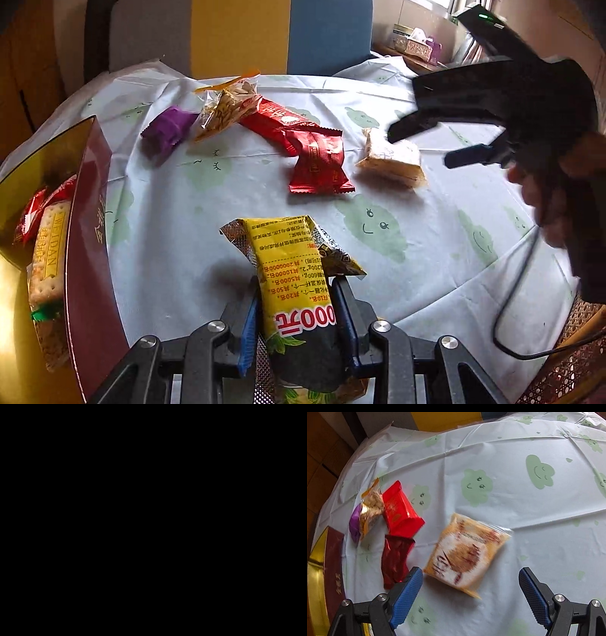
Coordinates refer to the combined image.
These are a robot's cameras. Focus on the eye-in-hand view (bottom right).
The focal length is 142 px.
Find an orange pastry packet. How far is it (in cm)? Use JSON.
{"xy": [464, 550], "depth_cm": 13.7}
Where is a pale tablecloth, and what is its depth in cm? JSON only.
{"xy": [540, 530], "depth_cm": 14.8}
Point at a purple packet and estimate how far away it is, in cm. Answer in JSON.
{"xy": [354, 523], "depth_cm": 20.1}
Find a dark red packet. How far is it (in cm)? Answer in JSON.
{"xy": [396, 557], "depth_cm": 15.0}
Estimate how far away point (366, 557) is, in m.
0.190
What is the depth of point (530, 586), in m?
0.087
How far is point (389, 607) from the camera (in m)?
0.062
